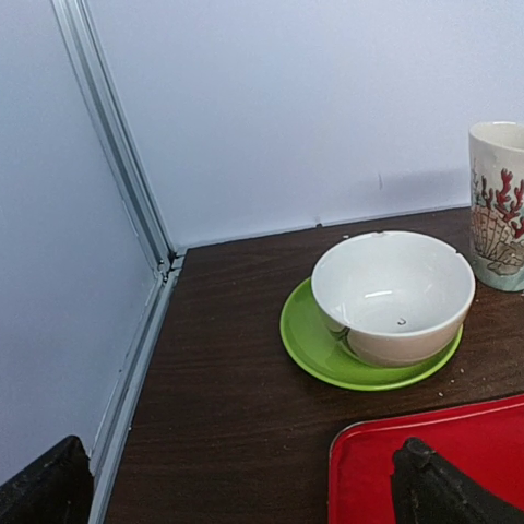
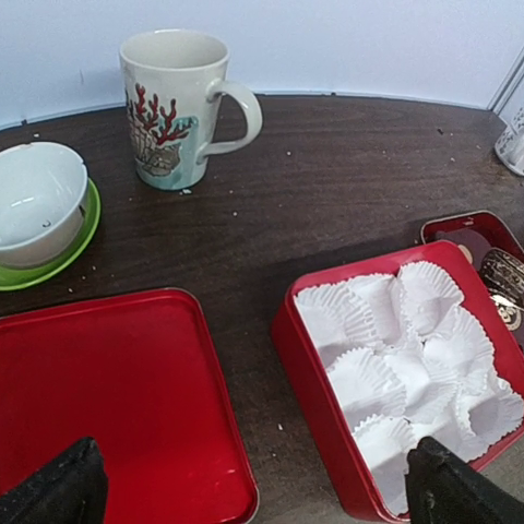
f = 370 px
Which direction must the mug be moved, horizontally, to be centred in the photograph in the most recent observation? Right
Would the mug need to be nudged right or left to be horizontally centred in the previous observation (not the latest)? Left
